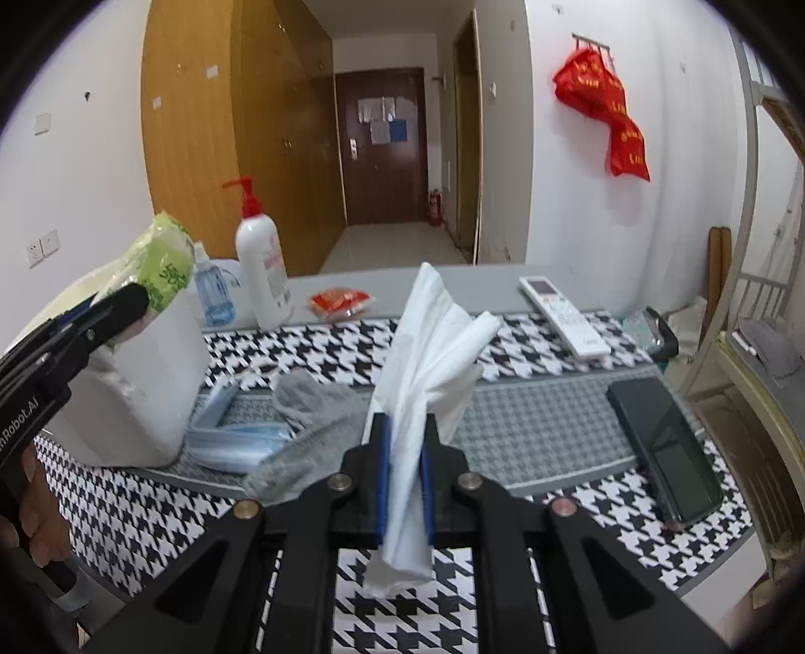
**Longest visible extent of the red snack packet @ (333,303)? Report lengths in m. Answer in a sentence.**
The actual length of the red snack packet @ (333,303) is close to 0.084 meters.

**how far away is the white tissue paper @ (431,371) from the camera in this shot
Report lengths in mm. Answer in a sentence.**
The white tissue paper @ (431,371) appears at a camera distance of 124 millimeters.

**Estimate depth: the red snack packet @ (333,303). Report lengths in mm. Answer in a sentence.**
Measured from the camera, the red snack packet @ (333,303) is 384 millimeters away.

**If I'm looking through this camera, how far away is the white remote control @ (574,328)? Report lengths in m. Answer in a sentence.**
The distance between the lens and the white remote control @ (574,328) is 0.321 meters.

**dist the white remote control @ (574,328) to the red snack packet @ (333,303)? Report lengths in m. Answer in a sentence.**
The Euclidean distance from the white remote control @ (574,328) to the red snack packet @ (333,303) measures 0.297 meters.

